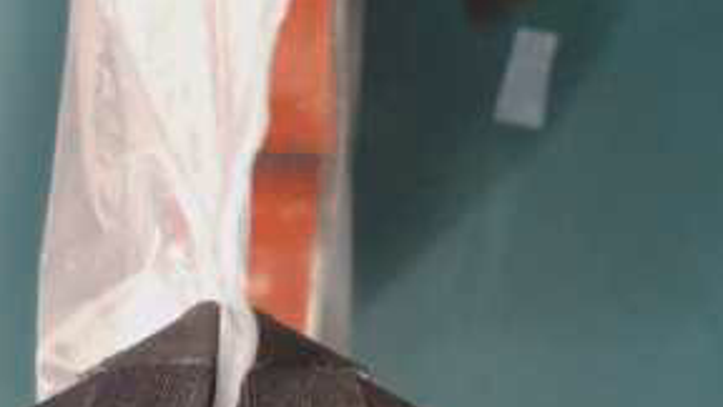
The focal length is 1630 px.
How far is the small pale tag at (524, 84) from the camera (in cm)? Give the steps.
Physical span ≈ 1.9 cm
Edges: (517, 129), (534, 28)
Span in the image = √((534 - 517)² + (129 - 28)²) = 102 px
Depth = focal length × physical span / span in the image = 1630 × 1.9 / 102 = 30.4 cm
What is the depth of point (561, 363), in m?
0.32
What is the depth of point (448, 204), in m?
0.32
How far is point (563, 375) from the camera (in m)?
0.33
